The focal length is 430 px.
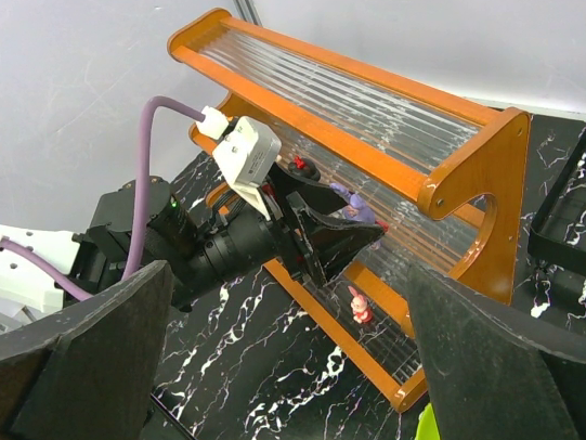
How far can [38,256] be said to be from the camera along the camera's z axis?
1.118 ft

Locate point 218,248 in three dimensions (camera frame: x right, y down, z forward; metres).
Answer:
(-0.063, 0.024, 0.360)

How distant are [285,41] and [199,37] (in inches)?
6.55

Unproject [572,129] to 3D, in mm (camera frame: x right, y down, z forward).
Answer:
(435, -141, 653)

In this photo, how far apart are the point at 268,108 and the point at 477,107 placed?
0.652 ft

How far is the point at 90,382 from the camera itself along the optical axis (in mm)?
89

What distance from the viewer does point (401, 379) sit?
1.649 ft

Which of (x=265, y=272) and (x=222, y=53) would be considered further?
(x=265, y=272)

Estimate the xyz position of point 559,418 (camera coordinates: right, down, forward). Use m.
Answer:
(0.040, 0.030, 0.064)

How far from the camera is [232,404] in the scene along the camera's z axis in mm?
553

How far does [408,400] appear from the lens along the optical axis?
0.47m

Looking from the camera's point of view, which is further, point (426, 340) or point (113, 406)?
point (426, 340)

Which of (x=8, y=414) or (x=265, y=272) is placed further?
(x=265, y=272)

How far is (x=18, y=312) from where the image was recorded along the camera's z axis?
68.1cm

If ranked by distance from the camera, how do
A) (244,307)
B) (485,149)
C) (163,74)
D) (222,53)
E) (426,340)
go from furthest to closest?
(163,74) > (244,307) > (222,53) > (485,149) > (426,340)

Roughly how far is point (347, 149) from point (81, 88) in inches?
24.30

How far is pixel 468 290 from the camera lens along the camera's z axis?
11.2 cm

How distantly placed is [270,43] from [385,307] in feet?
1.14

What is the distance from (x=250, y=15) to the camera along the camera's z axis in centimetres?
95.9

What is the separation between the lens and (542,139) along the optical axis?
26.07 inches

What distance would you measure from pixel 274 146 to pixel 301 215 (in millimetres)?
65

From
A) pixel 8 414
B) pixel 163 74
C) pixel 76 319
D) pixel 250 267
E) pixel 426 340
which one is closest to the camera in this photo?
pixel 8 414

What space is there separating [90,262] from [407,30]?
0.67m
